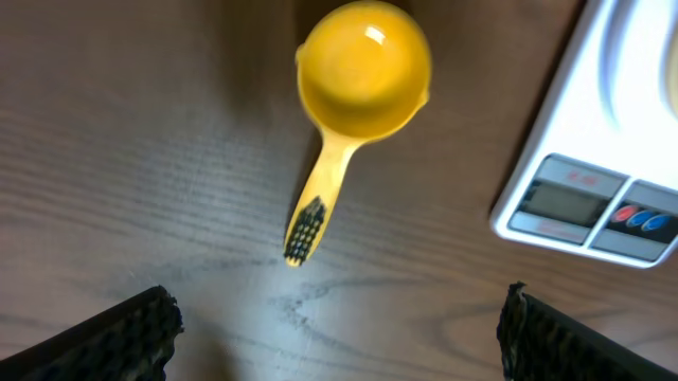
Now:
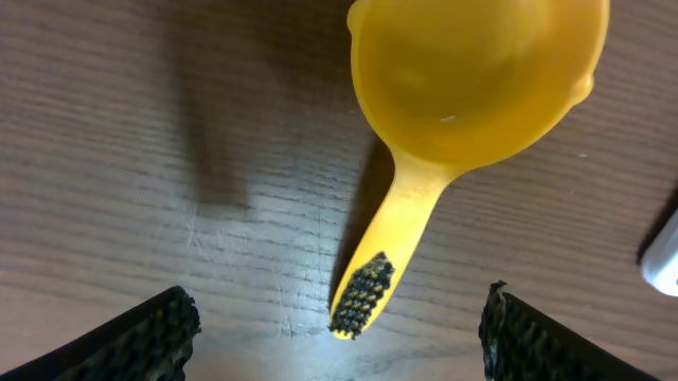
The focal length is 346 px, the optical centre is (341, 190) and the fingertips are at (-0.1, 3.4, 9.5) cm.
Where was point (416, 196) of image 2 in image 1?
[337, 157]
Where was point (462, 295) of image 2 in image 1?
[375, 238]
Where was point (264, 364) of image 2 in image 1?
[239, 288]
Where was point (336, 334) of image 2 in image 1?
[288, 262]
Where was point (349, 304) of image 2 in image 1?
[297, 236]
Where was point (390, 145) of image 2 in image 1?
[320, 124]
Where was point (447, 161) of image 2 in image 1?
[353, 135]
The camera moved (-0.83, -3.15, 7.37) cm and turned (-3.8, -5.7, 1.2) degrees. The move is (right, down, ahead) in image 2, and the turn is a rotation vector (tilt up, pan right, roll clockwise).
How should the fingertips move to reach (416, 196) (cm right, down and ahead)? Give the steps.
Match in image 1: (337, 157)
Lens distortion: small
With the camera's turn undone = (337, 157) rotated by (3.8, 5.7, -1.2) degrees = (371, 133)
Shift in y = 133 - 196 = -63 px
Pixels from centre = 133 - 190 = -57 px
Depth = (focal length × move down - pixels from centre × move ahead) / shift = (346 × (-3.15) - (-57) × 7.37) / (-63) = (-1089.9 - (-420.09)) / (-63) = -669.81 / (-63) = 10.6 cm
Right of the camera = (x - centre x) × depth / focal length = (416 - 341) × 10.6 / 346 = 2.3 cm
Down from the camera = (y - centre y) × depth / focal length = (196 - 190) × 10.6 / 346 = 0.2 cm
Offset = (right, down, depth) - fingertips = (2.3, 0.2, 10.6) - (-0.1, 3.4, 9.5) = (2.4, -3.2, 1.1) cm
Between the fingers? no
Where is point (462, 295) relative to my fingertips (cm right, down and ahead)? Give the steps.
Match in image 1: (375, 238)
Lens distortion: small
With the camera's turn undone = (375, 238) rotated by (3.8, 5.7, -1.2) degrees = (411, 214)
Shift in y = 214 - 295 = -81 px
Pixels from centre = 214 - 190 = 24 px
Depth = (focal length × move down - pixels from centre × move ahead) / shift = (346 × (-3.15) - 24 × 7.37) / (-81) = (-1089.9 - 176.88) / (-81) = -1266.78 / (-81) = 15.6 cm
Right of the camera = (x - centre x) × depth / focal length = (462 - 341) × 15.6 / 346 = 5.5 cm
Down from the camera = (y - centre y) × depth / focal length = (295 - 190) × 15.6 / 346 = 4.7 cm
Offset = (right, down, depth) - fingertips = (5.5, 4.7, 15.6) - (-0.1, 3.4, 9.5) = (5.6, 1.3, 6.1) cm
Between the fingers? no
